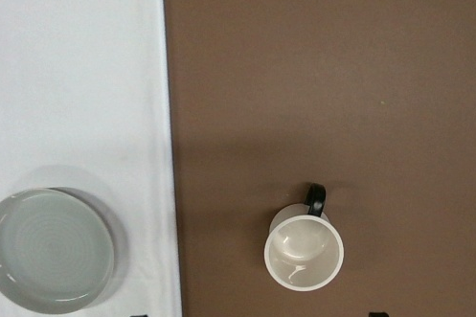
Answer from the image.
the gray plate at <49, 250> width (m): 0.187
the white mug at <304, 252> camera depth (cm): 53.2
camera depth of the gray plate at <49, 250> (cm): 52.8
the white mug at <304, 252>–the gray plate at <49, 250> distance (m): 0.366
